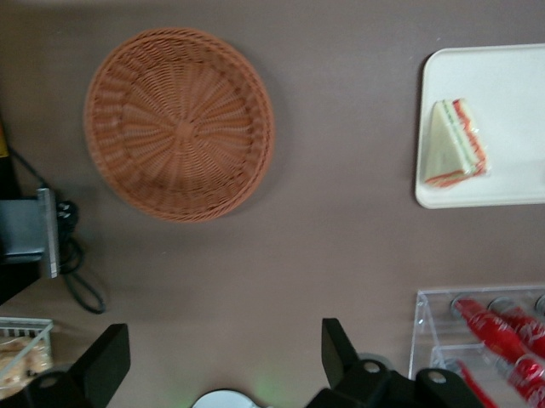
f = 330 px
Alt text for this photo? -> A gripper's view of a table with a woven wicker dish, a sandwich on a tray and red bottles in a clear bin.
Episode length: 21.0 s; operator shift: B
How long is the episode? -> 21.0 s
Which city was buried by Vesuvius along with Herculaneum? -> Pompeii
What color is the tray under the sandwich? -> The tray is white.
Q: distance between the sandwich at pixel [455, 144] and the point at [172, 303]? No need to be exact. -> Measured point to point, the sandwich at pixel [455, 144] and the point at [172, 303] are 23 inches apart.
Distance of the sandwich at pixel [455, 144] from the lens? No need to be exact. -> The distance from the camera to the sandwich at pixel [455, 144] is 20 inches.
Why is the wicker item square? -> It isn't; it's round.
